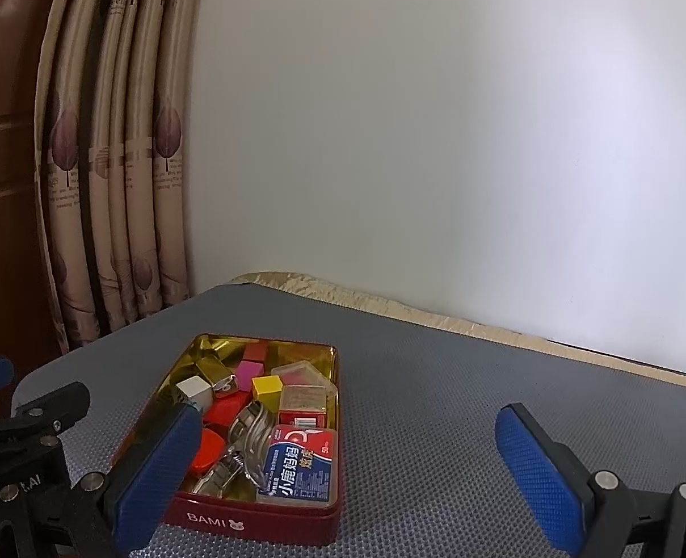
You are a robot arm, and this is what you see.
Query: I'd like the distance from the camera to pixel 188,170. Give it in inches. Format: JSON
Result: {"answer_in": 33.9}
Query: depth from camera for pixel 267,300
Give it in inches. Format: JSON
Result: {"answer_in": 26.3}
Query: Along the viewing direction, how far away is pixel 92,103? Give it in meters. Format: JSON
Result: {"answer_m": 0.586}
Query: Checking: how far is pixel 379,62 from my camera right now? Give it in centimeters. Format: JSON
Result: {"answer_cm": 57.6}
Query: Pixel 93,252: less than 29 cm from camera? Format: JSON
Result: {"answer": false}
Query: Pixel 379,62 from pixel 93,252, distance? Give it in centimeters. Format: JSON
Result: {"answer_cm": 77.2}
